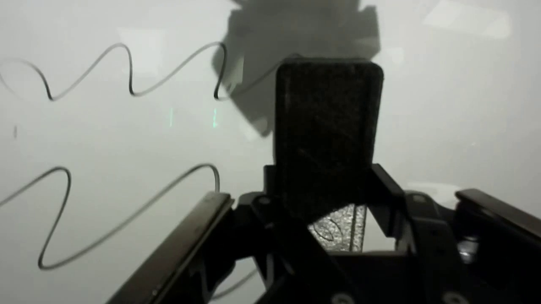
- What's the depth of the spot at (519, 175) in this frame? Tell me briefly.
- The spot at (519, 175) has a depth from the camera of 328 mm.
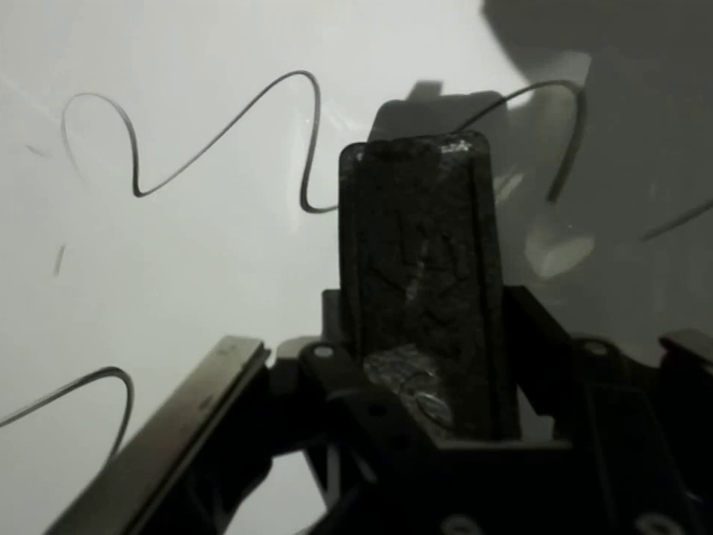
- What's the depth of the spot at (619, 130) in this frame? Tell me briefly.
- The spot at (619, 130) has a depth from the camera of 194 mm.
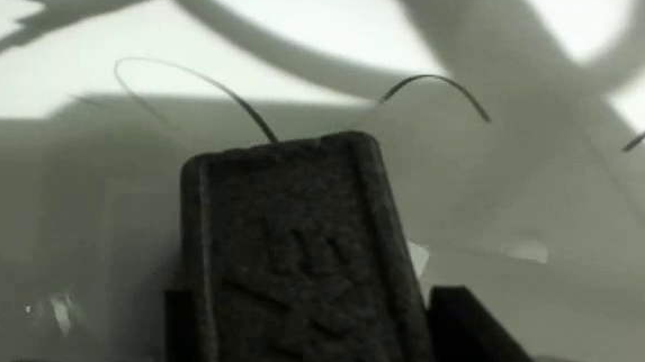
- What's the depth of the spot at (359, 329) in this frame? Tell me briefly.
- The spot at (359, 329) has a depth from the camera of 157 mm.
